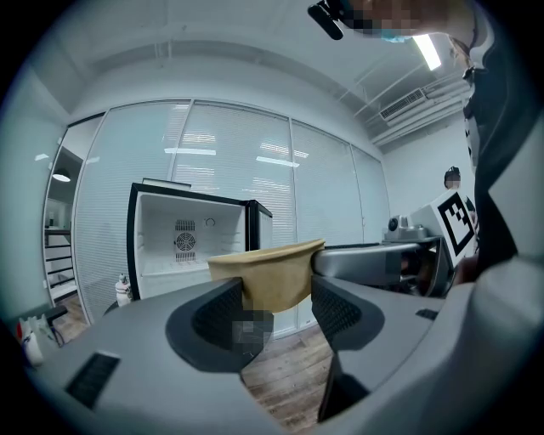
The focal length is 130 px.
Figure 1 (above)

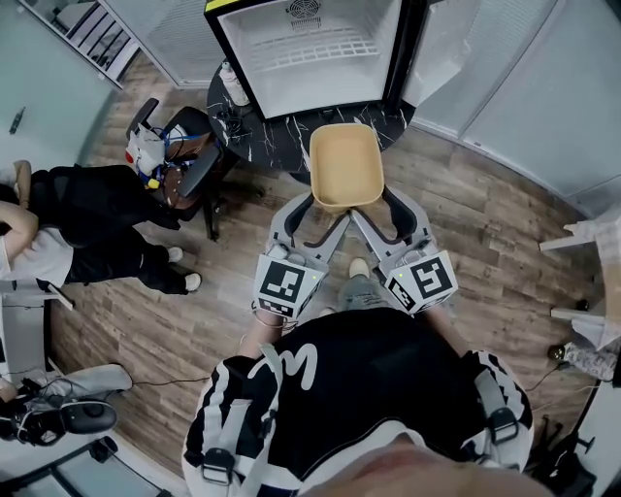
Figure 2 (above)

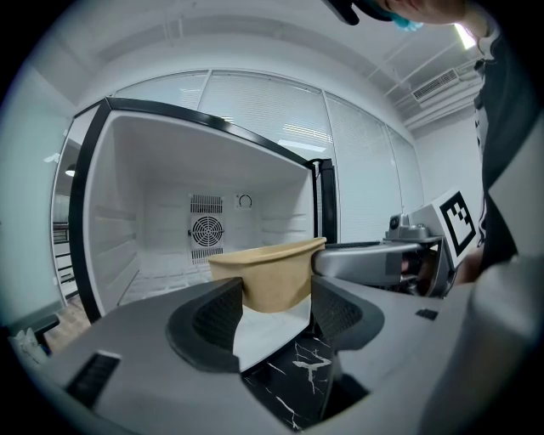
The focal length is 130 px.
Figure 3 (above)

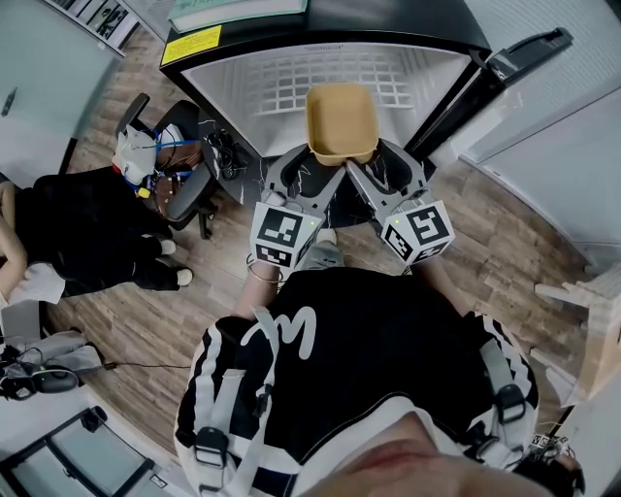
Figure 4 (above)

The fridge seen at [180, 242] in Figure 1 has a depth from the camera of 477 mm.
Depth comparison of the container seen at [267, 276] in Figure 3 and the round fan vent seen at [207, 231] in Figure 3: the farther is the round fan vent.
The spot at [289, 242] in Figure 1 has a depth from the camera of 1122 mm.
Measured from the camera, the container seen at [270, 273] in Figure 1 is 82 mm away.
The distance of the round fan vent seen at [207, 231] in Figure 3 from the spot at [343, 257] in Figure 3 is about 324 mm.
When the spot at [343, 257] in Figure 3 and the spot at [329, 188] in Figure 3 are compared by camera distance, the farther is the spot at [329, 188] in Figure 3.
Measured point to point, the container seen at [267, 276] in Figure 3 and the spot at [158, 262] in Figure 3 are 323 mm apart.
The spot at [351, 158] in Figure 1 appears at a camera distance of 1663 mm.
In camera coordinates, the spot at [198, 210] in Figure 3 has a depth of 316 mm.
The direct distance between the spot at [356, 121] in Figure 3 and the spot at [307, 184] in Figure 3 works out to 1433 mm.
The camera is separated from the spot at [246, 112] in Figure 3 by 774 mm.
